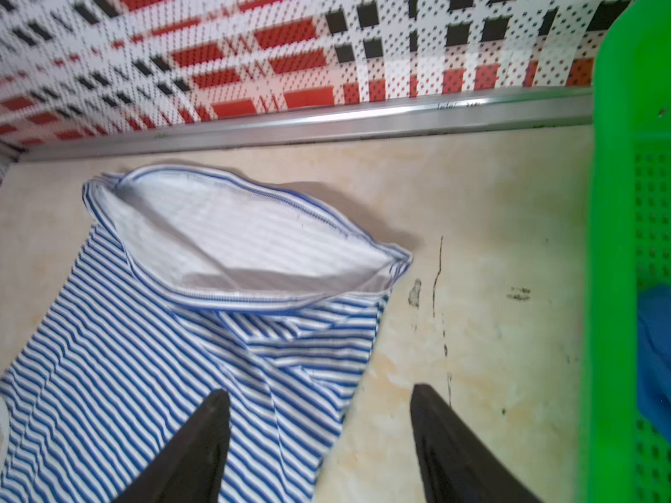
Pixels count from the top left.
Input: Does the striped cloth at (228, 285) appear on the right-hand side relative to the gripper? Return a boolean.
Output: False
Input: Before grasping the green basket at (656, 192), what lateral and vertical alignment move is needed in centimeters?
Output: Right: 24.1 centimetres, then up: 3.0 centimetres.
Input: Depth estimate for the striped cloth, please. Give it in centimeters.
Output: Around 30.0 centimetres.
Input: Project the fingertip-to-green basket vector onto the approach axis: how long is it in centimeters?
Output: Around 13.3 centimetres.
